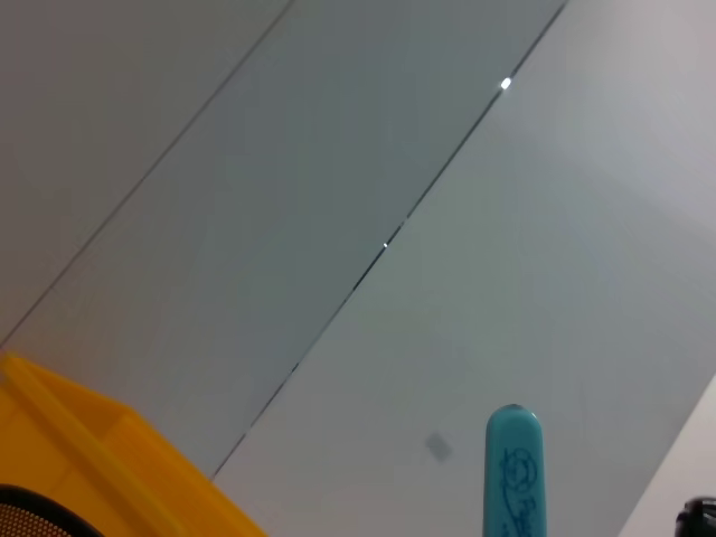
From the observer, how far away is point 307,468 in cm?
80.4

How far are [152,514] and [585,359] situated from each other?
1.849ft

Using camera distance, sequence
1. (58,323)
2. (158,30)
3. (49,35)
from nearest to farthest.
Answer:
(49,35) → (158,30) → (58,323)

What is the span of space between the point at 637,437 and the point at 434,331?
24.9 cm

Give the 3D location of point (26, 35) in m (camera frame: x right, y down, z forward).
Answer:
(-0.180, -0.132, 0.382)

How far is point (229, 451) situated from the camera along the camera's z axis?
2.715ft

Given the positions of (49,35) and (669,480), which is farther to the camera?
(669,480)

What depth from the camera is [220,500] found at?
0.503 metres

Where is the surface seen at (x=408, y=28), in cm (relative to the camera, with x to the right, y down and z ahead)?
(5.8, -24.1, 67.8)

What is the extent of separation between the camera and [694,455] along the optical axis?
7.177 feet

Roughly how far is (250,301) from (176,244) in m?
0.147

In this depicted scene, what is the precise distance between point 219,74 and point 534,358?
0.492 meters

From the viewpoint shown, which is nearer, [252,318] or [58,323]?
[58,323]

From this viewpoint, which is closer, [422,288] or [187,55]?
[187,55]

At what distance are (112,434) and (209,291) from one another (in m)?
0.153

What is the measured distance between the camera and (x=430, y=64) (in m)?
0.743

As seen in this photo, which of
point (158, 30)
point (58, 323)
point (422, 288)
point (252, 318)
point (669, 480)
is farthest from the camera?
point (669, 480)

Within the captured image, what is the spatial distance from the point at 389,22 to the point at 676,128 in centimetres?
43.7

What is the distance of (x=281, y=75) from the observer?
0.565 meters

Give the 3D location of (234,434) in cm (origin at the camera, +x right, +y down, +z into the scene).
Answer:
(-13.8, 19.5, 81.4)

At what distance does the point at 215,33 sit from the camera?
1.603 feet

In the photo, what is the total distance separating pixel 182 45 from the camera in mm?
471

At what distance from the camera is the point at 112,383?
58.8 cm
